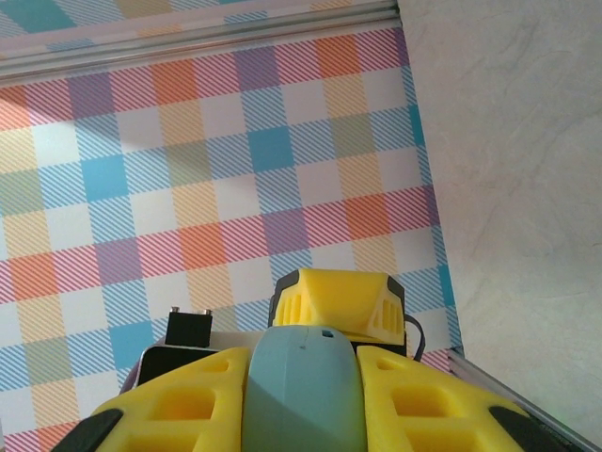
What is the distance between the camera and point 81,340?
29.91 inches

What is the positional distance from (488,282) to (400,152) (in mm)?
339

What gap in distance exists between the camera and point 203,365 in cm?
7.9

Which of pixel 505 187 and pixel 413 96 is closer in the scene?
pixel 505 187

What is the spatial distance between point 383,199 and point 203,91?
440mm

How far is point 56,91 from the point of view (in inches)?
30.24

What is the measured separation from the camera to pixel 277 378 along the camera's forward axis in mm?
76

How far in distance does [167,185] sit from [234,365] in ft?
2.430

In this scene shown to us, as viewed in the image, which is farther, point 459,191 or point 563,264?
point 459,191

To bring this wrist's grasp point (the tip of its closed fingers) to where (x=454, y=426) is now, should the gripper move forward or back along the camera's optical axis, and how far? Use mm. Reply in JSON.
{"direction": "back", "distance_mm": 35}

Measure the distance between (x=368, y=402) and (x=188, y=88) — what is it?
0.811m

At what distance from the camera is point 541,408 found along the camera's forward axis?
49.3 centimetres

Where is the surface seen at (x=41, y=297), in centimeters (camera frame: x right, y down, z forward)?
(-52.9, 14.5, 76.0)

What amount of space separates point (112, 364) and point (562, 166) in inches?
32.88

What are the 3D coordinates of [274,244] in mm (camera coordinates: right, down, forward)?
(-46, 35, 767)

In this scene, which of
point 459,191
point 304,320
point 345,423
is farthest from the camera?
point 459,191

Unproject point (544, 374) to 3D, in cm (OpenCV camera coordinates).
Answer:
(32.0, 19.0, 47.4)

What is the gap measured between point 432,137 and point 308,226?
293mm

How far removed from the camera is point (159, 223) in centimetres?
76.3

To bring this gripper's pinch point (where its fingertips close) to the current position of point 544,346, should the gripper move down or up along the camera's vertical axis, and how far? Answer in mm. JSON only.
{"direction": "down", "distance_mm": 115}

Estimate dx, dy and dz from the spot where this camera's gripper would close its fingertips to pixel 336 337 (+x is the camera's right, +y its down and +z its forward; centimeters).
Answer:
(0.8, -0.8, -0.3)

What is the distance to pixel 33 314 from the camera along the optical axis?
75.9cm

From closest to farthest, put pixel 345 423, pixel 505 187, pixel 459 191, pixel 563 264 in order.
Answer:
pixel 345 423 < pixel 563 264 < pixel 505 187 < pixel 459 191

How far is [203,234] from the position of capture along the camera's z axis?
0.764 meters

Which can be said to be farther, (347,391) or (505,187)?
(505,187)

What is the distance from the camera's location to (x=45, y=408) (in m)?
0.757

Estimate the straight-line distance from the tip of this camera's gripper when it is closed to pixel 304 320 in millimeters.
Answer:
36
